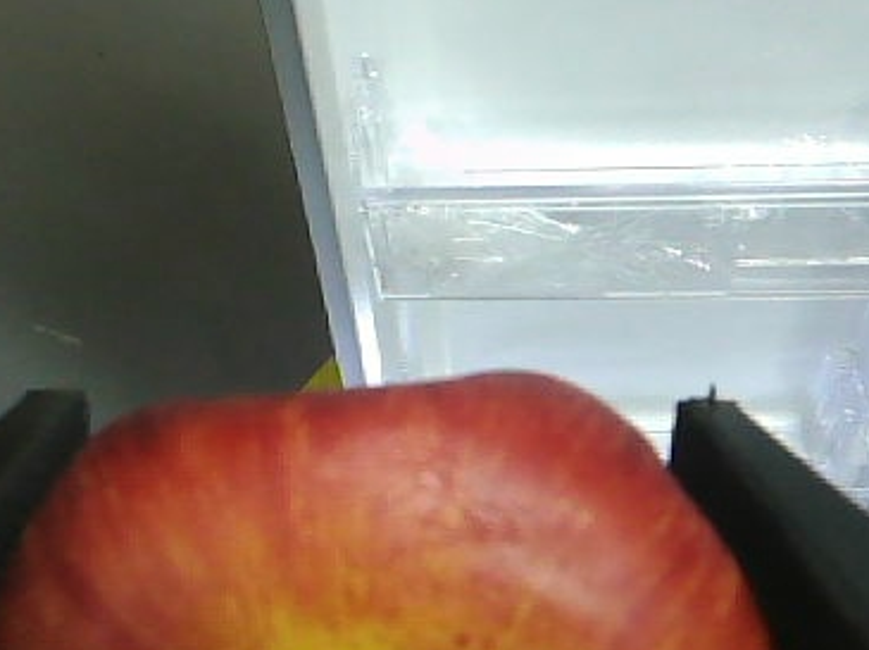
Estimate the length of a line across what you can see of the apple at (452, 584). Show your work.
True size ≈ 5.8 cm
Opposite edges: (3, 584), (746, 584)
Size in the image = 746 − 3 = 743 px
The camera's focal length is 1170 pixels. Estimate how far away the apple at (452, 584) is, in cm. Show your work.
Distance from the camera = focal length × true size ÷ size in the image = 1170 × 5.8 ÷ 743 = 9.1 cm
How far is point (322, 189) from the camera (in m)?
0.574
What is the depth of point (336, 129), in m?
0.520
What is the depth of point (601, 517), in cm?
9.0
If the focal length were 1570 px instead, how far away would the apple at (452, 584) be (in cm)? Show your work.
Distance from the camera = focal length × true size ÷ size in the image = 1570 × 5.8 ÷ 743 = 12.3 cm
